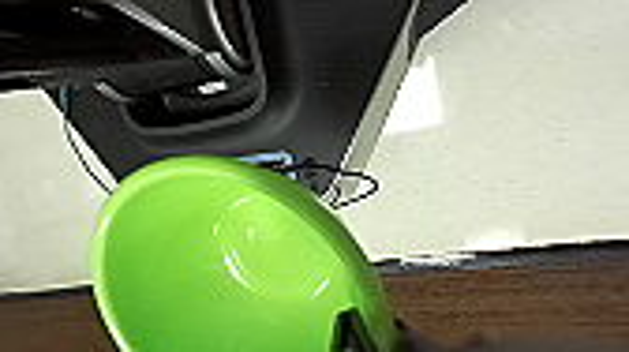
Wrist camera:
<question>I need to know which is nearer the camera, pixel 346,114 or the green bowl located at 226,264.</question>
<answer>Comparing how far pixel 346,114 and the green bowl located at 226,264 are from the camera, the nearer is the green bowl located at 226,264.</answer>
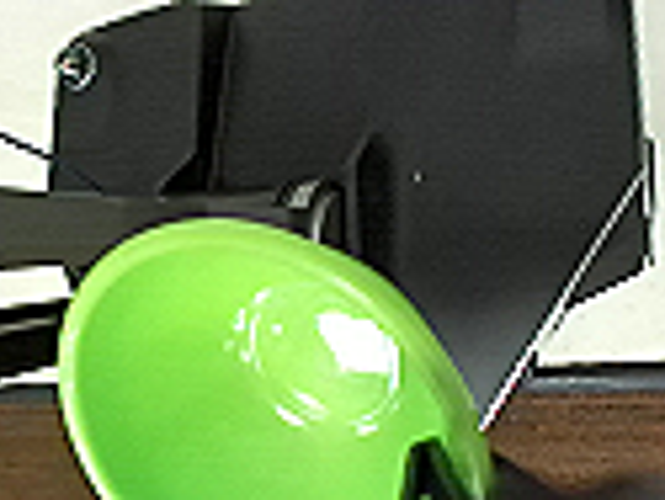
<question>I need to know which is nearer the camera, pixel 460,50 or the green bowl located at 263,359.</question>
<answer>Comparing how far pixel 460,50 and the green bowl located at 263,359 are from the camera, the nearer is the green bowl located at 263,359.</answer>
